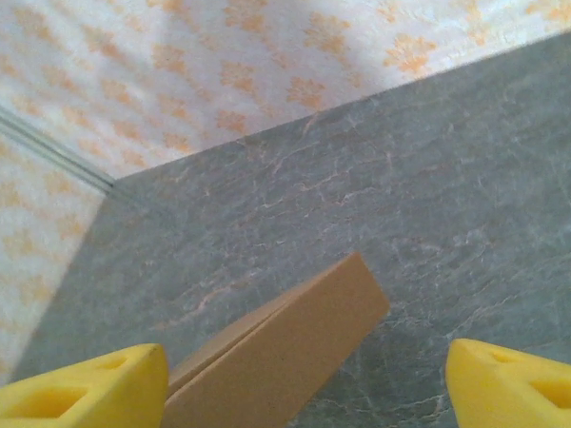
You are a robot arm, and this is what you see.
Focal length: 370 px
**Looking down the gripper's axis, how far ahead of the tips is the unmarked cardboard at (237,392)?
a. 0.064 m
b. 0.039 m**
b

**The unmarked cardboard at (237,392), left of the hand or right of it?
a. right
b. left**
b

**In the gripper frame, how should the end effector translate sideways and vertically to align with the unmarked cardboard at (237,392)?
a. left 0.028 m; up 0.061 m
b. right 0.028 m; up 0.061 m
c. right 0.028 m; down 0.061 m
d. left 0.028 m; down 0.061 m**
d

